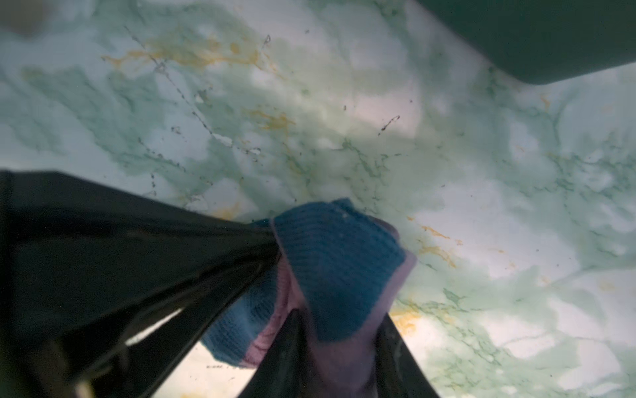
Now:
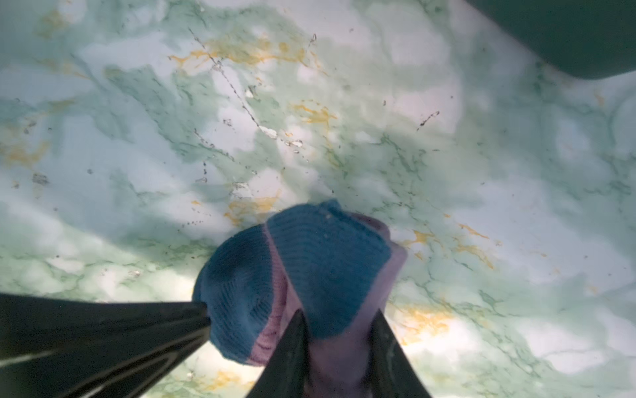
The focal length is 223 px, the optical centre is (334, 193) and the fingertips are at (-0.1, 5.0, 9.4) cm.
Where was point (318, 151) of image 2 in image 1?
[278, 158]
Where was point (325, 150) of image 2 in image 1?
[285, 157]
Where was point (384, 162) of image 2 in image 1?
[347, 167]
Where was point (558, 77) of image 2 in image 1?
[509, 82]
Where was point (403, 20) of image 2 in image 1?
[361, 22]
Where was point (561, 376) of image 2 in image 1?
[519, 361]
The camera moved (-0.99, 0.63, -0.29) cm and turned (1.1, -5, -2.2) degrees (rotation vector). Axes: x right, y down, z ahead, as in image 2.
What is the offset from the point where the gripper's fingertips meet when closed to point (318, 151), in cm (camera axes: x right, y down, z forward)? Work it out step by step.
Same point in image 1: (278, 158)
Lens distortion: small
Without the rotation = (278, 158) rotated by (-1.1, 5, 2.2) degrees = (300, 161)
Disparity in x = 300 - 318 = -18 px
Pixels from centre = 300 - 334 = -34 px
Depth = (focal length * move right - pixels from centre * move ahead) / disparity = (223 * (-0.99) - (-34) * (-0.29)) / (-18) = (-220.77 - 9.86) / (-18) = -230.63 / (-18) = 12.8 cm
Right of the camera = (x - centre x) * depth / focal length = (318 - 334) * 12.8 / 223 = -0.9 cm
Down from the camera = (y - centre y) * depth / focal length = (151 - 193) * 12.8 / 223 = -2.4 cm
Offset = (right, down, depth) - fingertips = (-0.9, -2.4, 12.8) - (-0.1, 5.0, 9.4) = (-0.8, -7.4, 3.4) cm
Would the fingertips close on that exact spot? no
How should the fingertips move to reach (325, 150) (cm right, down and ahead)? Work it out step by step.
Same point in image 1: (285, 157)
Lens distortion: small
Without the rotation = (285, 157) rotated by (-1.1, 5, 2.2) degrees = (306, 160)
Disparity in x = 306 - 325 = -19 px
Pixels from centre = 306 - 334 = -28 px
Depth = (focal length * move right - pixels from centre * move ahead) / disparity = (223 * (-0.99) - (-28) * (-0.29)) / (-19) = (-220.77 - 8.12) / (-19) = -228.89 / (-19) = 12.0 cm
Right of the camera = (x - centre x) * depth / focal length = (325 - 334) * 12.0 / 223 = -0.5 cm
Down from the camera = (y - centre y) * depth / focal length = (150 - 193) * 12.0 / 223 = -2.3 cm
Offset = (right, down, depth) - fingertips = (-0.5, -2.3, 12.0) - (-0.1, 5.0, 9.4) = (-0.4, -7.3, 2.6) cm
Would the fingertips close on that exact spot? no
